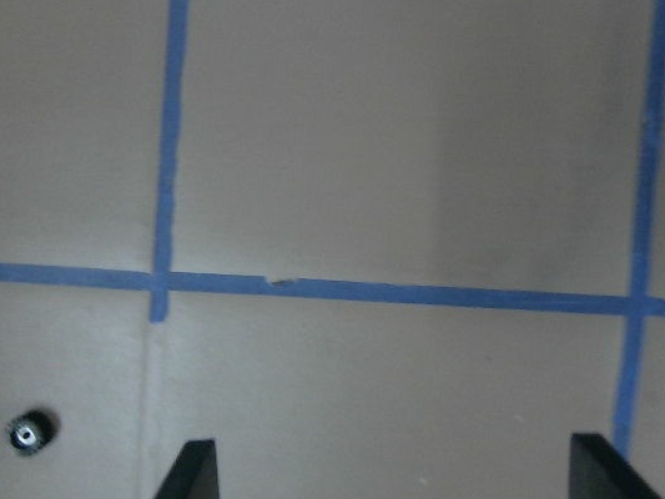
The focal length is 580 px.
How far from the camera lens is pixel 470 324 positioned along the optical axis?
0.299m

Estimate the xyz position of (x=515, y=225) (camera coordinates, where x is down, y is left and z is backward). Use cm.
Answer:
(-1.2, -9.4, -29.4)

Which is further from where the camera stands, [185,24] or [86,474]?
[86,474]

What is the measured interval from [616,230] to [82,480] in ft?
1.019

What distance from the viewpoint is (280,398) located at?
308 millimetres

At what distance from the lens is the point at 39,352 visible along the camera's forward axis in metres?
0.313

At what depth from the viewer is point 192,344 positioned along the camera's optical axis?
30.8 centimetres

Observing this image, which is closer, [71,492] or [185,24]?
[185,24]

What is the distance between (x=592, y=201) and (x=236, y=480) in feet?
0.774

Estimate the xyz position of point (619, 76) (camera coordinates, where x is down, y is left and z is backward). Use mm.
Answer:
(-87, -144, -286)

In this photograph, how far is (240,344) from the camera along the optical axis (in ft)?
1.006

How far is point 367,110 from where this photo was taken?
29.4cm

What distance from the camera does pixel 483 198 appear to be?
0.965 feet

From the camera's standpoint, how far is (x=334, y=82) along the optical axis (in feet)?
0.964

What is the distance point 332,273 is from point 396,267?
0.033 meters

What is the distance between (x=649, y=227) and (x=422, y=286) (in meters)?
0.119

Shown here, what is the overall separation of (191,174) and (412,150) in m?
0.114

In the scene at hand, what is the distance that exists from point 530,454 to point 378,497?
0.083 m

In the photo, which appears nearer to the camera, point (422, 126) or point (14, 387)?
point (422, 126)

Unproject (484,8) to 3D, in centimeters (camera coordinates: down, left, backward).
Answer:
(-12.1, -7.6, -28.7)

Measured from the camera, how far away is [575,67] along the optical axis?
28.7cm
